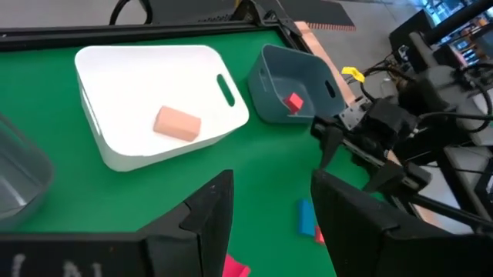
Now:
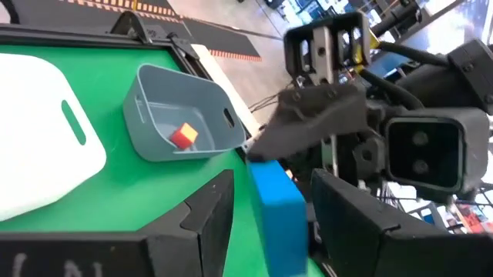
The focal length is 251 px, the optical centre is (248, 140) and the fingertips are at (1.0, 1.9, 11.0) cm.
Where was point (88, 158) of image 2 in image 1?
[234, 115]
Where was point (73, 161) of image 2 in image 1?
[223, 117]
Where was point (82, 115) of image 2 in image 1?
[233, 84]
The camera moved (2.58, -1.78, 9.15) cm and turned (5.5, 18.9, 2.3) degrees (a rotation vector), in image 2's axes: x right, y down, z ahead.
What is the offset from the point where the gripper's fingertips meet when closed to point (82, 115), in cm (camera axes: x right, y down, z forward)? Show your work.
Same point in image 1: (233, 84)
Lens distortion: small
Without the rotation = (233, 84) rotated by (-5.5, -18.9, -2.3) degrees = (144, 108)
Disparity in x = 144 - 82 = 62 px
Pixels from centre = 144 - 248 = -104 px
Depth = (focal length * move right - pixels from centre * move ahead) / disparity = (251 * 2.58 - (-104) * 9.15) / 62 = (647.58 - (-951.6)) / 62 = 1599.18 / 62 = 25.8 cm
Right of the camera: about -17.3 cm
Down from the camera: about -2.7 cm
From the fingertips = (right, down, depth) - fingertips = (-17.3, -2.7, 25.8) - (1.0, 1.9, 11.0) = (-18.3, -4.6, 14.8) cm
Between the fingers? no
